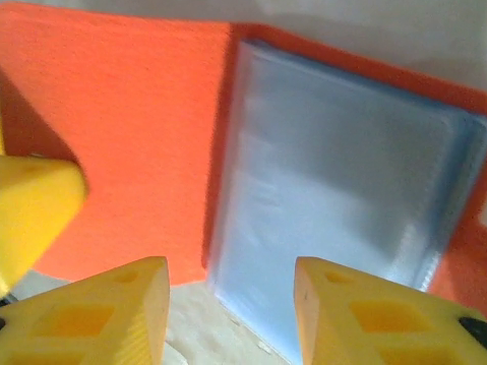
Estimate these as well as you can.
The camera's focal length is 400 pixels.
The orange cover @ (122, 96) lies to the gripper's left.
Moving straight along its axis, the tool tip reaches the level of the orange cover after 44 millimetres.
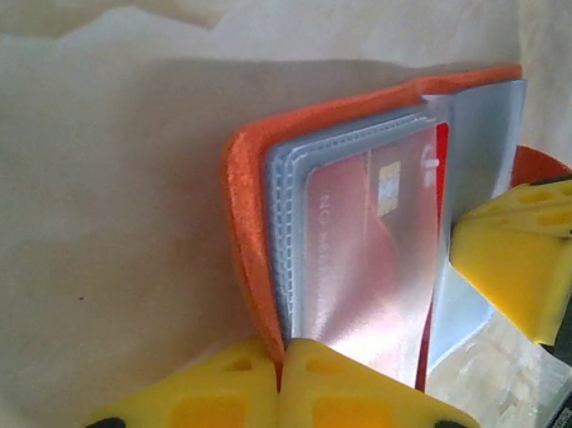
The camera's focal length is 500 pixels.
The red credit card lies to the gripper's right.
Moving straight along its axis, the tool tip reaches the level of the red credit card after 22 millimetres.
